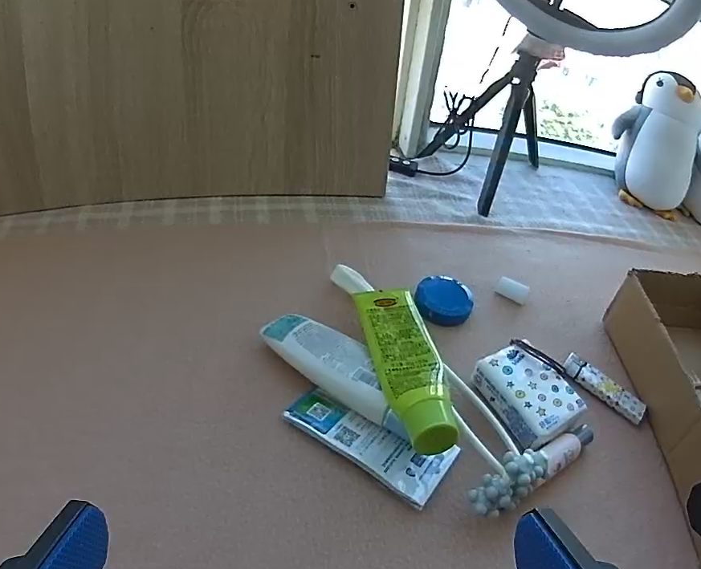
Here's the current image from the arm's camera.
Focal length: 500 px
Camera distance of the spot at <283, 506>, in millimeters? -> Around 285 millimeters.
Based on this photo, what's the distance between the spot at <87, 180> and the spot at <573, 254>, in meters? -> Just about 0.568 meters.
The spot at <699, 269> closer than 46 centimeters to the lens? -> Nope
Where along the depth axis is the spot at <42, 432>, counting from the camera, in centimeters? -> Maybe 29.6 centimeters.
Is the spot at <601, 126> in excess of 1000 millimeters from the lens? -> Nope
